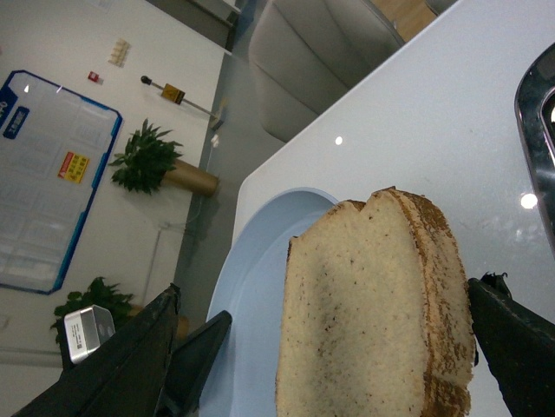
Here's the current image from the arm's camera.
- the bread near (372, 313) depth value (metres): 0.111
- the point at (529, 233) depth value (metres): 0.375
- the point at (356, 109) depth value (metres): 0.702
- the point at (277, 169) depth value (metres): 0.890
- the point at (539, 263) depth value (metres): 0.358
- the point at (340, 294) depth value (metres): 0.132
